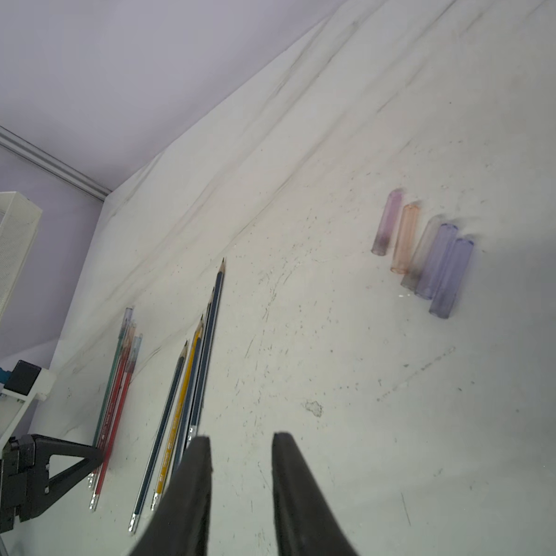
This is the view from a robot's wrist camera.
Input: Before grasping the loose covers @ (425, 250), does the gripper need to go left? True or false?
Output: False.
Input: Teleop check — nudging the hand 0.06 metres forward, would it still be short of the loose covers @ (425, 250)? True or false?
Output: True.
